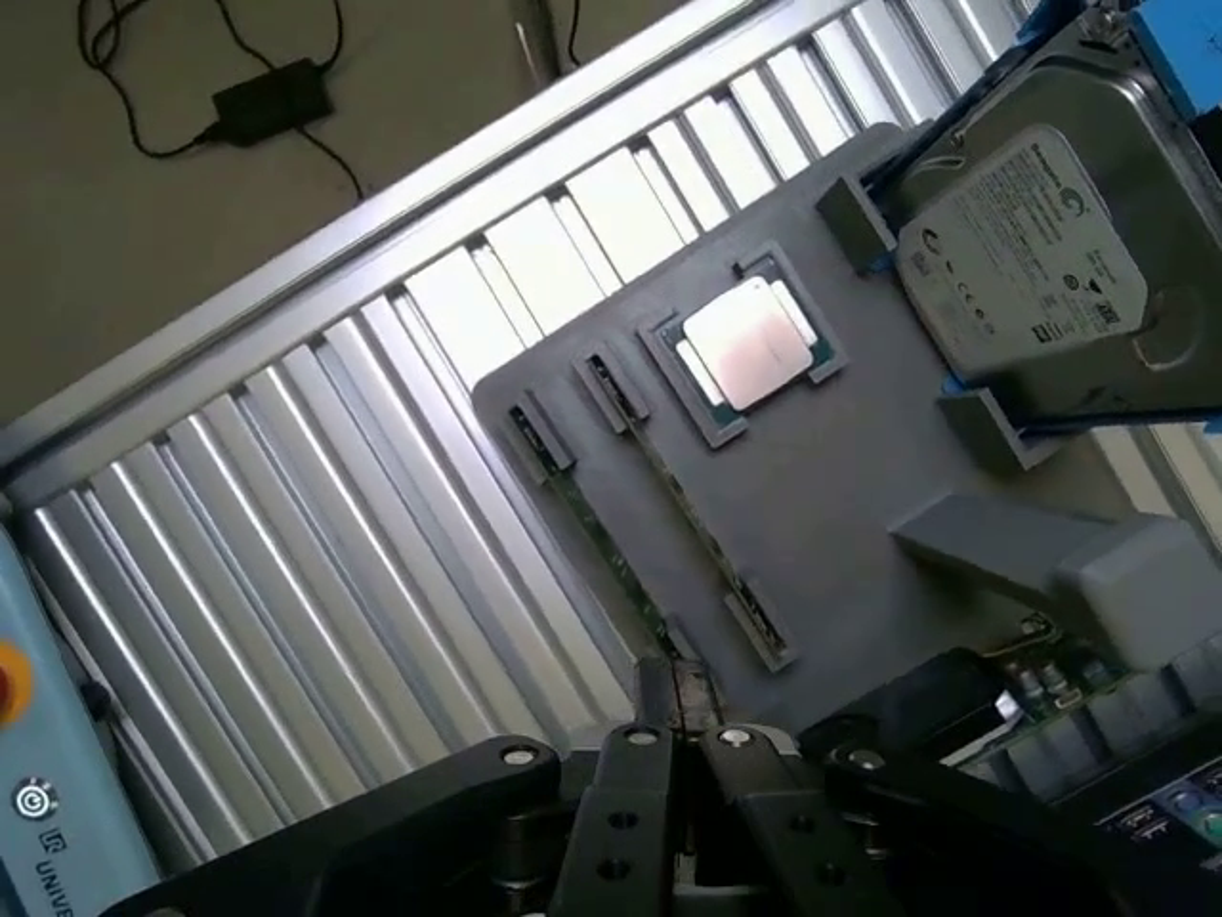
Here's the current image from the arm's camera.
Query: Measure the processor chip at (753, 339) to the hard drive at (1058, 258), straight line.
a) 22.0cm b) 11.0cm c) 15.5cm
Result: b) 11.0cm
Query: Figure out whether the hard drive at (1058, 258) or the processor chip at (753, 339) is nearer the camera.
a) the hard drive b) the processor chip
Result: a) the hard drive
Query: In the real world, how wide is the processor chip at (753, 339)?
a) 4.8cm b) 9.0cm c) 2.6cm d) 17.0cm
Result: a) 4.8cm
